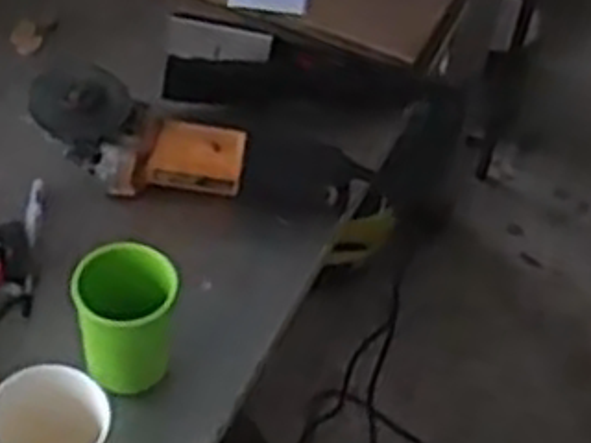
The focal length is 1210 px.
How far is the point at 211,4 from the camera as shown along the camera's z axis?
4.109 ft

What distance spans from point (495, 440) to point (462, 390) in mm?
87

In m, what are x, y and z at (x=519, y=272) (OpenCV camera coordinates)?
(0.360, 0.081, 1.953)

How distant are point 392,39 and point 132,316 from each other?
0.45 metres

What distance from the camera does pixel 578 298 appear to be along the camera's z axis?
6.279 feet

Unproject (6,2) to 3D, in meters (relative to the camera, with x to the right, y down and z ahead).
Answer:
(-0.308, -0.233, 1.282)

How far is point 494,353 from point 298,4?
0.79 meters

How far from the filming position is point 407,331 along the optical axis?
1.84m

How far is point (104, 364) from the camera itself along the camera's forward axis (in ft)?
3.01

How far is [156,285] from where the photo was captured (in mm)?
899

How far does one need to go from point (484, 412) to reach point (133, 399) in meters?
0.94

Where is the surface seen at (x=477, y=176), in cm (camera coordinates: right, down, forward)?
(30.8, -7.7, 206.1)

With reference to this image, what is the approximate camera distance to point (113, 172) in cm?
104.2

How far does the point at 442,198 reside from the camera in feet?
6.67

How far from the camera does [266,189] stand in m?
1.07

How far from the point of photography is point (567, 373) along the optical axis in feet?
5.92
